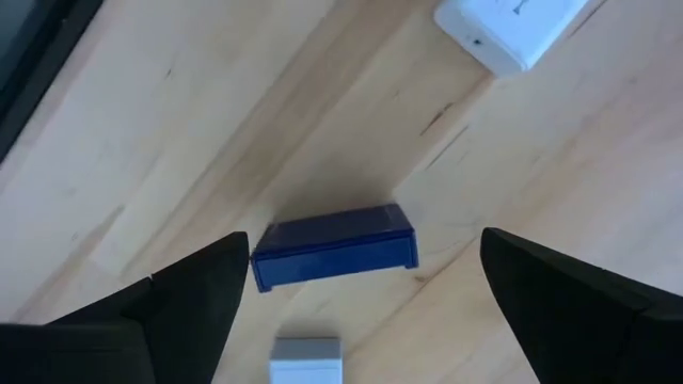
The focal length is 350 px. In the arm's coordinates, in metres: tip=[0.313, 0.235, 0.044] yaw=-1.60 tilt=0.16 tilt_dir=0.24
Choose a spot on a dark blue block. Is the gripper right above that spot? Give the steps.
Dark blue block: at (352, 241)
Going straight down, the gripper lands at: (370, 224)
Offset right in the image ~ -0.007 m
Offset up in the image ~ -0.005 m
Image right, in the arm's axes = (cos(yaw), sin(yaw)) = (cos(-1.60), sin(-1.60)) = (-0.029, -1.000)
Image up, in the arm's axes = (-sin(yaw), cos(yaw)) = (1.000, -0.029)
Move = offset right * image right + offset up * image up = -0.007 * (-0.029, -1.000) + (-0.005) * (1.000, -0.029) = (-0.005, 0.007) m
Target = tip + move = (0.313, 0.235) + (-0.005, 0.007) = (0.308, 0.242) m
Distance to move = sqrt((-0.005)**2 + 0.007**2) = 0.009 m
Lined up (within 0.02 m)? 0.009 < 0.02, so yes
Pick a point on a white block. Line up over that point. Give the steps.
White block: at (506, 30)
Going straight down, the gripper lands at: (370, 224)
Offset right in the image ~ 0.045 m
Offset up in the image ~ 0.069 m
Image right, in the arm's axes = (cos(yaw), sin(yaw)) = (cos(-1.60), sin(-1.60)) = (-0.029, -1.000)
Image up, in the arm's axes = (-sin(yaw), cos(yaw)) = (1.000, -0.029)
Move = offset right * image right + offset up * image up = 0.045 * (-0.029, -1.000) + 0.069 * (1.000, -0.029) = (0.068, -0.047) m
Target = tip + move = (0.313, 0.235) + (0.068, -0.047) = (0.381, 0.188) m
Distance to move = sqrt(0.068**2 + (-0.047)**2) = 0.083 m
Lined up before moving (within 0.02 m)? 0.083 >= 0.02, so no
